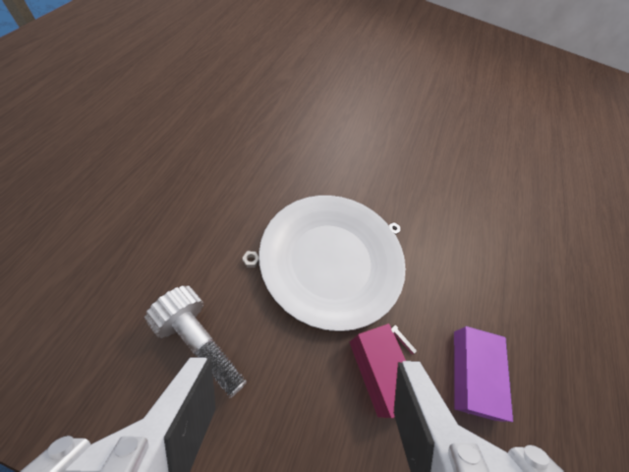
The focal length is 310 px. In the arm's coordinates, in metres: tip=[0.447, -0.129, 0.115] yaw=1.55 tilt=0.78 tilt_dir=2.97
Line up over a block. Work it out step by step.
Block: at (378, 366)
Spot straight below the gripper: (278, 401)
Gap right in the picture ≈ 0.088 m
Gap up in the picture ≈ 0.030 m
Picture right, in the arm's axes = (cos(yaw), sin(yaw)) = (cos(1.55), sin(1.55)) = (0.021, 1.000)
Picture up, in the arm's axes = (-sin(yaw), cos(yaw)) = (-1.000, 0.021)
Move = gap right × picture right + gap up × picture up = 0.088 × (0.021, 1.000) + 0.030 × (-1.000, 0.021) = (-0.028, 0.089) m
Goal = tip + move = (0.447, -0.129) + (-0.028, 0.089) = (0.419, -0.040) m
Distance to move = √((-0.028)² + 0.089²) = 0.093 m
Already lined up (within 0.02 m)? 0.093 ≥ 0.02, so no
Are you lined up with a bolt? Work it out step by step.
Bolt: at (201, 344)
Spot straight below the gripper: (278, 401)
Gap right in the picture ≈ -0.072 m
Gap up in the picture ≈ 0.043 m
Picture right, in the arm's axes = (cos(yaw), sin(yaw)) = (cos(1.55), sin(1.55)) = (0.021, 1.000)
Picture up, in the arm's axes = (-sin(yaw), cos(yaw)) = (-1.000, 0.021)
Move = gap right × picture right + gap up × picture up = -0.072 × (0.021, 1.000) + 0.043 × (-1.000, 0.021) = (-0.045, -0.071) m
Goal = tip + move = (0.447, -0.129) + (-0.045, -0.071) = (0.402, -0.200) m
Distance to move = √((-0.045)² + (-0.071)²) = 0.084 m
Lined up (within 0.02 m)? 0.084 ≥ 0.02, so no
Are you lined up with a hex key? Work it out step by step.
Hex key: at (403, 339)
Spot straight below the gripper: (278, 401)
Gap right in the picture ≈ 0.129 m
Gap up in the picture ≈ 0.062 m
Picture right, in the arm's axes = (cos(yaw), sin(yaw)) = (cos(1.55), sin(1.55)) = (0.021, 1.000)
Picture up, in the arm's axes = (-sin(yaw), cos(yaw)) = (-1.000, 0.021)
Move = gap right × picture right + gap up × picture up = 0.129 × (0.021, 1.000) + 0.062 × (-1.000, 0.021) = (-0.059, 0.130) m
Goal = tip + move = (0.447, -0.129) + (-0.059, 0.130) = (0.388, 0.001) m
Distance to move = √((-0.059)² + 0.130²) = 0.143 m
Lined up (within 0.02 m)? 0.143 ≥ 0.02, so no
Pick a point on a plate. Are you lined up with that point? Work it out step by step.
Plate: at (332, 263)
Spot straight below the gripper: (278, 401)
Gap right in the picture ≈ 0.053 m
Gap up in the picture ≈ 0.146 m
Picture right, in the arm's axes = (cos(yaw), sin(yaw)) = (cos(1.55), sin(1.55)) = (0.021, 1.000)
Picture up, in the arm's axes = (-sin(yaw), cos(yaw)) = (-1.000, 0.021)
Move = gap right × picture right + gap up × picture up = 0.053 × (0.021, 1.000) + 0.146 × (-1.000, 0.021) = (-0.145, 0.056) m
Goal = tip + move = (0.447, -0.129) + (-0.145, 0.056) = (0.302, -0.073) m
Distance to move = √((-0.145)² + 0.056²) = 0.155 m
Lined up (within 0.02 m)? 0.155 ≥ 0.02, so no
